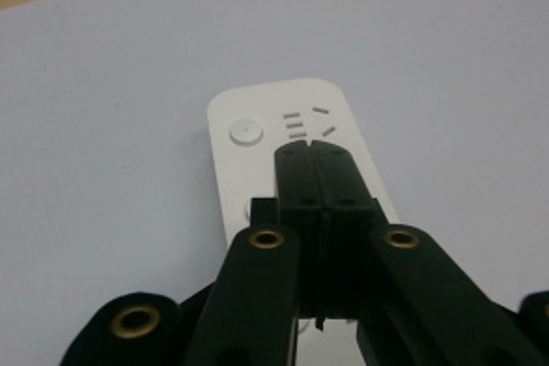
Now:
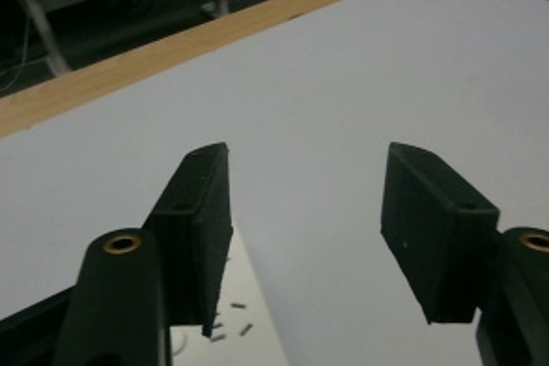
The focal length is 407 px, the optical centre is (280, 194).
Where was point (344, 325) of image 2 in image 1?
[460, 225]
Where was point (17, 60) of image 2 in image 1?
out of view
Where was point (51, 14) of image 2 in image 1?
out of view
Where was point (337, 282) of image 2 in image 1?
[450, 178]
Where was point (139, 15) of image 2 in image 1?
out of view
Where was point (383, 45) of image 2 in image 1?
out of view
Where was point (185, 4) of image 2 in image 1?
out of view
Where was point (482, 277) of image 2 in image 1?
on the gripper
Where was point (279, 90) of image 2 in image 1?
out of view
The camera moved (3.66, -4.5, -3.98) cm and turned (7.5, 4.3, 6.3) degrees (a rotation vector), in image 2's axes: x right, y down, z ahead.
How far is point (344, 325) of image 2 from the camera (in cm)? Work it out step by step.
In image 1: (460, 225)
Lens distortion: small
Corrected for the turn = (460, 225) rotated by (-7.5, -4.3, -6.3) degrees = (432, 259)
Parallax in x = 432 - 344 = 88 px
Pixels from centre = 432 - 280 = 152 px
Depth = (focal length * move right - pixels from centre * move ahead) / parallax = (407 * 3.66 - 152 * (-3.98)) / 88 = (1489.62 - (-604.96)) / 88 = 2094.58 / 88 = 23.8 cm
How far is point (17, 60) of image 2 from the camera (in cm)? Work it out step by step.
In image 1: out of view, so can't triangulate
Depth by eye ≈ 161.1 cm
